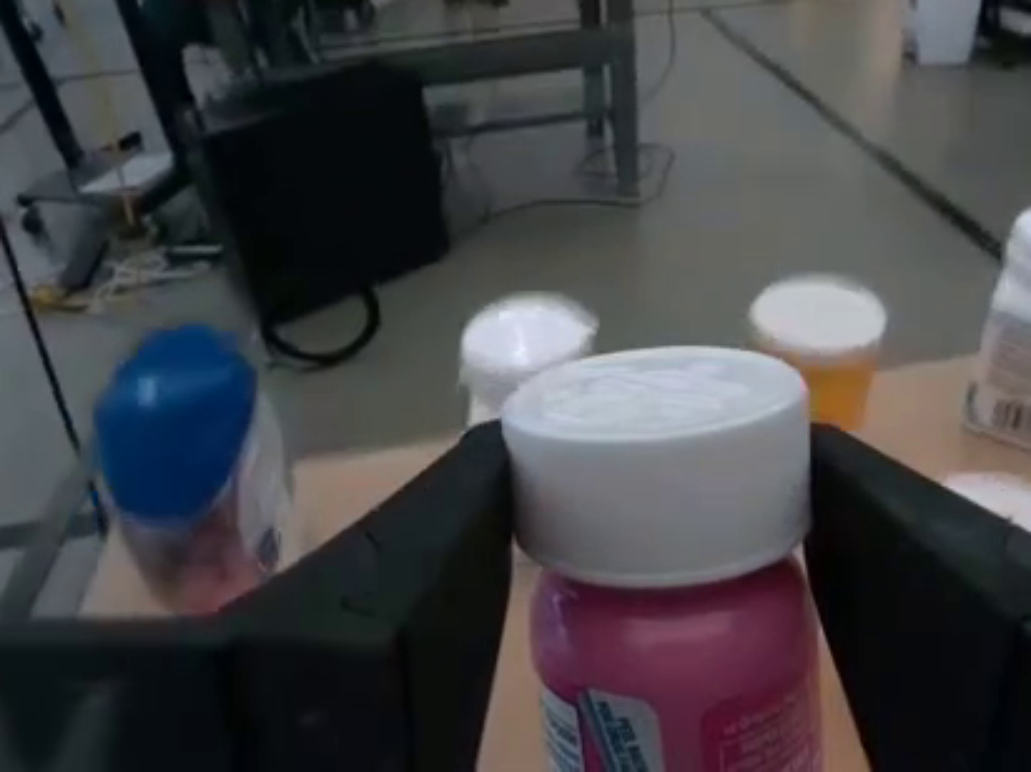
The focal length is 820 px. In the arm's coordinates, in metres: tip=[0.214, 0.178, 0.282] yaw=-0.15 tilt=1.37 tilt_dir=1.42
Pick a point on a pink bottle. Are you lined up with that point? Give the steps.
Pink bottle: at (673, 625)
Spot straight below the gripper: (660, 469)
Gap right in the image ≈ 0.000 m
Gap up in the image ≈ -0.027 m
Image right, in the arm's axes = (cos(yaw), sin(yaw)) = (cos(-0.15), sin(-0.15)) = (0.989, -0.149)
Image up, in the arm's axes = (-sin(yaw), cos(yaw)) = (0.149, 0.989)
Move = gap right * image right + gap up * image up = 0.000 * (0.989, -0.149) + (-0.027) * (0.149, 0.989) = (-0.004, -0.027) m
Goal = tip + move = (0.214, 0.178) + (-0.004, -0.027) = (0.210, 0.151) m
Length of the move = sqrt((-0.004)^2 + (-0.027)^2) = 0.027 m
Lined up (within 0.02 m)? 0.027 >= 0.02, so no
